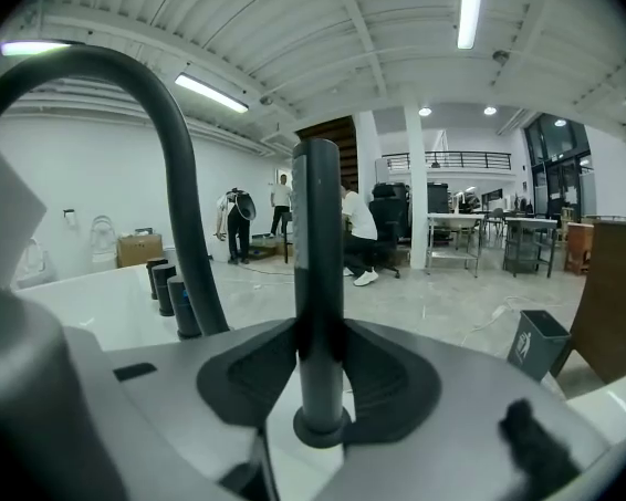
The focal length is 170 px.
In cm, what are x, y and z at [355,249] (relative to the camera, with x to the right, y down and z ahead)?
(53.0, -1.0, 203.9)

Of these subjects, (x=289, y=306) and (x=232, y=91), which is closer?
(x=289, y=306)

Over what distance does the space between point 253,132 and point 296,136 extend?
3.484 ft

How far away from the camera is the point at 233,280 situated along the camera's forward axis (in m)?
2.125

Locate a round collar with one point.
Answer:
(323, 430)

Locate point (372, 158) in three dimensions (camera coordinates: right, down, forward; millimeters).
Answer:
(1352, -2094, 3360)

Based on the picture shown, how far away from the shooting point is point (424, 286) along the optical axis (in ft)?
5.403

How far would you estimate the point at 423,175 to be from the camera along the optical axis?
6.402 feet

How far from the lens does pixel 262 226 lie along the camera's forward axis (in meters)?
4.524

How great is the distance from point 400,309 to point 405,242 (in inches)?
65.80

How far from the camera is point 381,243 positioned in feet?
6.655

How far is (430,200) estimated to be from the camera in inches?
90.14

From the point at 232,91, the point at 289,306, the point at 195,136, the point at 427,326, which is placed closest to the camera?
the point at 427,326

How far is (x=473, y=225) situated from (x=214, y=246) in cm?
435.7

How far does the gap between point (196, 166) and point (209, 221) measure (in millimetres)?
1187

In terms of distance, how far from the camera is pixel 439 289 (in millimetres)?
1552

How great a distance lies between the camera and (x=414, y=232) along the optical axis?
2163 millimetres

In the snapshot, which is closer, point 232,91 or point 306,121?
point 232,91
